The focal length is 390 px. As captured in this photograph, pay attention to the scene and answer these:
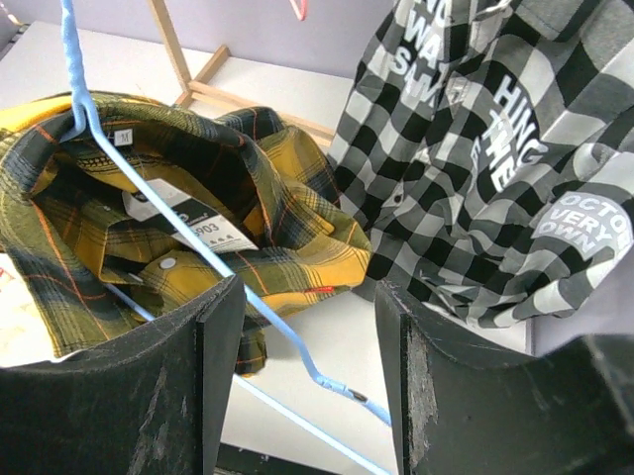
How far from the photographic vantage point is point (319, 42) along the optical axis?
75.6 cm

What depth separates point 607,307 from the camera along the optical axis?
0.46 meters

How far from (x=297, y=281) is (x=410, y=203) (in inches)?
13.72

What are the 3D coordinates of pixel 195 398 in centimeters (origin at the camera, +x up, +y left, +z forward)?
(-4.0, 3.1, 9.4)

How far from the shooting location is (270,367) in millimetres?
562

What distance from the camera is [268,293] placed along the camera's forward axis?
11.31 inches

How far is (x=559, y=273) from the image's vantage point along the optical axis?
39.6 centimetres

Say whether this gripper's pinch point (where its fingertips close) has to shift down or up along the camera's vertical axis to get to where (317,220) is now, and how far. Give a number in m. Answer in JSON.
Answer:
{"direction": "up", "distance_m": 0.028}

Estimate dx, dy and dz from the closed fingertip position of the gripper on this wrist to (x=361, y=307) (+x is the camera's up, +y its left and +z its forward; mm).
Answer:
(-96, -60, 455)

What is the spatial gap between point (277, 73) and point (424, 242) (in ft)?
1.54

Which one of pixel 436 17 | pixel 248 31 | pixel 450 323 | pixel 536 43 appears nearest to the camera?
pixel 450 323

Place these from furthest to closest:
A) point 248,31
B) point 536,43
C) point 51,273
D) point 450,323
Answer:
point 248,31 → point 536,43 → point 51,273 → point 450,323

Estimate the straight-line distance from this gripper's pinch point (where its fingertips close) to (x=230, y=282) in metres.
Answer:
0.03

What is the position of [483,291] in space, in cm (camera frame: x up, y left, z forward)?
(-6.7, -19.0, 46.1)

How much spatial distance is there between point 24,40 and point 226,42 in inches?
16.70

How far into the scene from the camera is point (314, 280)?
0.962ft

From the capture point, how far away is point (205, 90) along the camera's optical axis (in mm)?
746

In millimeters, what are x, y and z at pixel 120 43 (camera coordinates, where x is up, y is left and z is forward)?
(406, 432, 816)

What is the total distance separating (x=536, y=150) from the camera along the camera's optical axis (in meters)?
0.35

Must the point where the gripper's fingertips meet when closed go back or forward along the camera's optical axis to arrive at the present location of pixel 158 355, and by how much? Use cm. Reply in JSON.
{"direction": "back", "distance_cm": 7.5}

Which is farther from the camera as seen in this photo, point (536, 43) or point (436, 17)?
point (436, 17)

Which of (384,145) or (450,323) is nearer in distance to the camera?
(450,323)

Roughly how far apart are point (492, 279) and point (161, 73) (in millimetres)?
730

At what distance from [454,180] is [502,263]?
0.474 feet

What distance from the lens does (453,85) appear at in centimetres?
44.4

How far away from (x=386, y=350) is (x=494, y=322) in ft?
1.33

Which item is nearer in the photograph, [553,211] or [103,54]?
[553,211]
